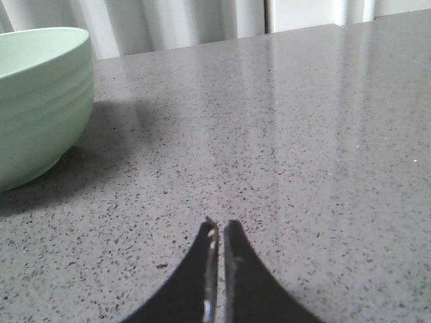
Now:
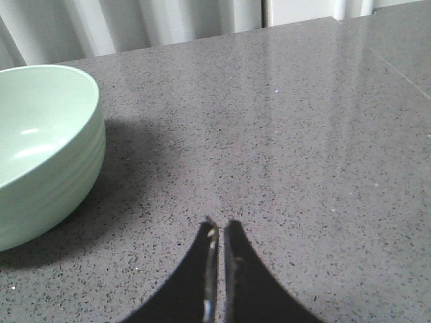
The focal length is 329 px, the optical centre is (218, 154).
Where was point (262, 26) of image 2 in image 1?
[265, 32]
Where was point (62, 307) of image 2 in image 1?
[25, 250]
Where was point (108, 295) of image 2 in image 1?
[79, 238]
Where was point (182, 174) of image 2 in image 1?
[175, 138]
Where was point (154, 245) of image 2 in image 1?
[137, 195]
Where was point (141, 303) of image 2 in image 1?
[116, 244]
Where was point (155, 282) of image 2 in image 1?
[135, 225]
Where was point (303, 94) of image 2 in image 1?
[305, 75]
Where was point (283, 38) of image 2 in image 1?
[285, 39]
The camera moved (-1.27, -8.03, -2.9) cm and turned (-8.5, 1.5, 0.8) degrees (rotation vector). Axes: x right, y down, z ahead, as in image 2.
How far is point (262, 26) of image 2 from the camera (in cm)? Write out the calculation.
In image 1: (265, 32)
Lens distortion: small
Corrected for the turn = (265, 32) rotated by (8.5, -1.5, -0.8) degrees = (257, -27)
Parallax in y = -27 - 26 = -53 px
Pixels from centre = -27 - 154 = -181 px
Depth = (focal length × move down - pixels from centre × move ahead) / parallax = (329 × (-8.03) - (-181) × (-2.9)) / (-53) = (-2641.87 - 524.9) / (-53) = -3166.77 / (-53) = 59.8 cm
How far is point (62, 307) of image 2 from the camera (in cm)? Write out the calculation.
In image 1: (25, 250)
Lens distortion: small
Corrected for the turn = (25, 250) rotated by (8.5, -1.5, -0.8) degrees = (21, 203)
Parallax in y = 203 - 307 = -104 px
Pixels from centre = 203 - 154 = 49 px
Depth = (focal length × move down - pixels from centre × move ahead) / parallax = (329 × (-8.03) - 49 × (-2.9)) / (-104) = (-2641.87 - (-142.1)) / (-104) = -2499.77 / (-104) = 24.0 cm
